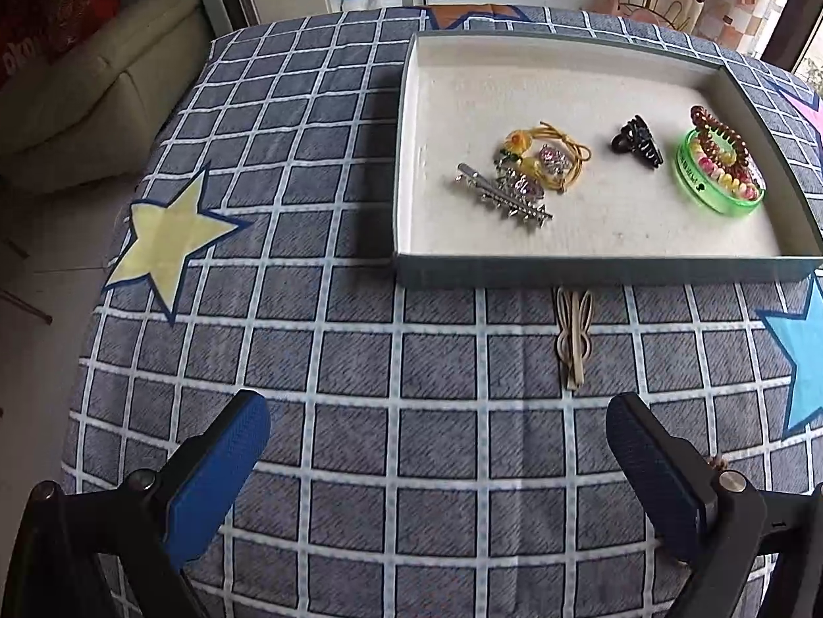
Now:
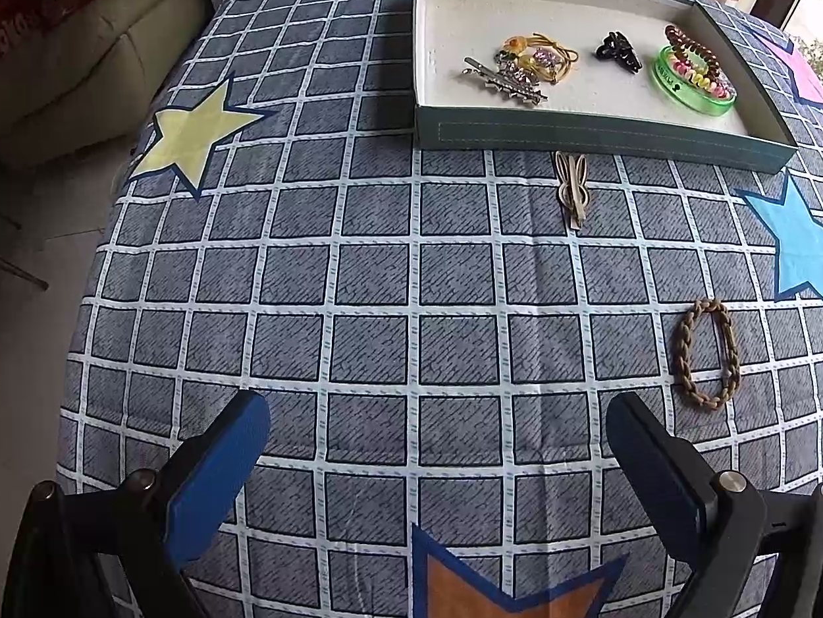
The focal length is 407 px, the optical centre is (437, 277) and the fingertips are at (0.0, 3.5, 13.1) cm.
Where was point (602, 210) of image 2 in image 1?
[604, 362]
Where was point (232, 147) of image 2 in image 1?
[205, 265]
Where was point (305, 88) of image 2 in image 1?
[282, 194]
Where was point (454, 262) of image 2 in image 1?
[436, 431]
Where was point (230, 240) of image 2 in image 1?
[205, 381]
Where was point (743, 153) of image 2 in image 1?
[769, 269]
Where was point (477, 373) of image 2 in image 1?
[454, 547]
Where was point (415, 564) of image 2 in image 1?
out of view
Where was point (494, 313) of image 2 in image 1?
[475, 489]
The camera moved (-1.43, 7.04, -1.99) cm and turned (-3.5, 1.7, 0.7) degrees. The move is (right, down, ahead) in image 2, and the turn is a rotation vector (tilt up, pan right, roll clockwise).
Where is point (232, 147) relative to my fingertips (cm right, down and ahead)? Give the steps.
In image 1: (205, 265)
Lens distortion: too large to triangulate
Estimated depth ≈ 24.9 cm
Right of the camera ≈ -14.4 cm
Down from the camera ≈ -9.1 cm
Offset = (right, down, depth) − fingertips = (-14.4, -9.1, 24.9) − (0.0, 3.5, 13.1) = (-14.4, -12.6, 11.8) cm
Between the fingers? no
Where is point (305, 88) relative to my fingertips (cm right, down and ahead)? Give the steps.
In image 1: (282, 194)
Lens distortion: too large to triangulate
Estimated depth ≈ 26.9 cm
Right of the camera ≈ -9.8 cm
Down from the camera ≈ -14.1 cm
Offset = (right, down, depth) − fingertips = (-9.8, -14.1, 26.9) − (0.0, 3.5, 13.1) = (-9.8, -17.6, 13.8) cm
Between the fingers? no
